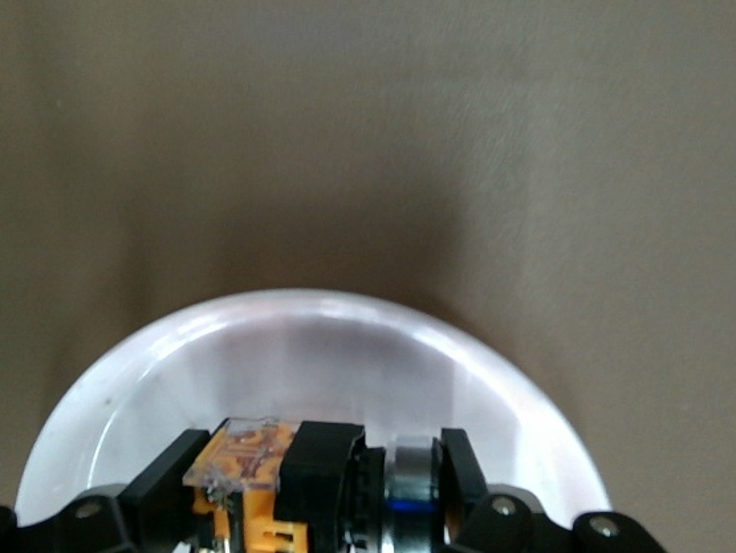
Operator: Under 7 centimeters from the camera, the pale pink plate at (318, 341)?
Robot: No.
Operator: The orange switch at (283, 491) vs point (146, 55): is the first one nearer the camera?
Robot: Yes.
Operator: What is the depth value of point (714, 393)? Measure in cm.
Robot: 15.9 centimeters.
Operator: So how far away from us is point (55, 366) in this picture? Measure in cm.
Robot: 16.9 centimeters.
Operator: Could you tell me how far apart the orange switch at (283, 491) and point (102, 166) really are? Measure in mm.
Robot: 110 millimeters.
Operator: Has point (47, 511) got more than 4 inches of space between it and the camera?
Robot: Yes.
